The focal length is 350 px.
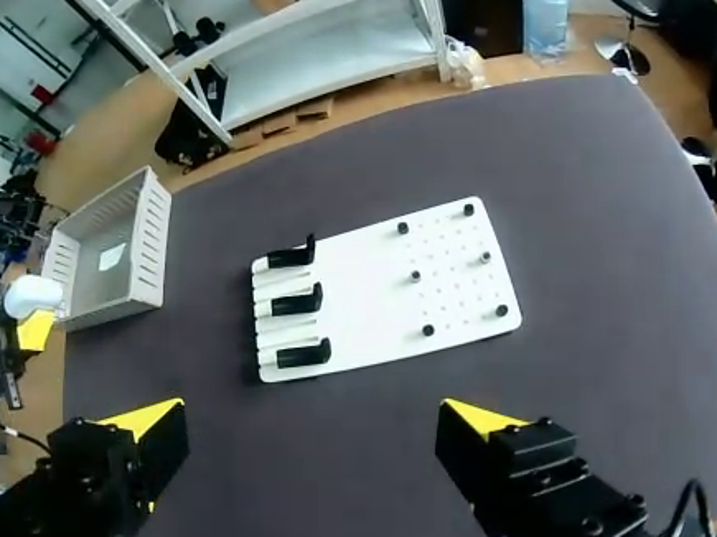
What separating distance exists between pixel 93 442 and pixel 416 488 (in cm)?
33.1

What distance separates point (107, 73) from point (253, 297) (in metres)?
4.38

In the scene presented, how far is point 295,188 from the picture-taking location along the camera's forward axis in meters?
0.48

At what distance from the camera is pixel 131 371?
0.44 m

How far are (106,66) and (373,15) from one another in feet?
11.68

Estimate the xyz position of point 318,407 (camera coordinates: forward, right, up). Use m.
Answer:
(0.359, -0.041, -0.152)

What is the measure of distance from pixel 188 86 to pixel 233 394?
5.709ft

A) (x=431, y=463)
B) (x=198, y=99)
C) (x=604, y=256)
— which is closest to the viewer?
(x=431, y=463)

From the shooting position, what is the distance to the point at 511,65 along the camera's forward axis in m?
1.37

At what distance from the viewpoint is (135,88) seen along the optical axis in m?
2.45

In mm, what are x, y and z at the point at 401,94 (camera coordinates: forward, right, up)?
(1469, 213, 804)

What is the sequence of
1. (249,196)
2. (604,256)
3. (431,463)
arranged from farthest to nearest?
1. (249,196)
2. (604,256)
3. (431,463)

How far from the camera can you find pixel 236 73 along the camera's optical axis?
1.67 metres

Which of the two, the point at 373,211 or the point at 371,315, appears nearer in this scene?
the point at 371,315

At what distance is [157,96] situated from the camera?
2194mm

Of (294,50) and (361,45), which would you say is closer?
(361,45)

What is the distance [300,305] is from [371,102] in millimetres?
1387

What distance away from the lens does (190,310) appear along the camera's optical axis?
1.483ft

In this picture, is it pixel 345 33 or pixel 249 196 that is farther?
pixel 345 33

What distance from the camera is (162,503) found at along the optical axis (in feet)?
1.15

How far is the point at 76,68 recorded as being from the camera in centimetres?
249.5

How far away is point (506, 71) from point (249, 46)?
4.412 feet

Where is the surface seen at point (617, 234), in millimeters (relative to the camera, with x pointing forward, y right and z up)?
(333, 312, 44)
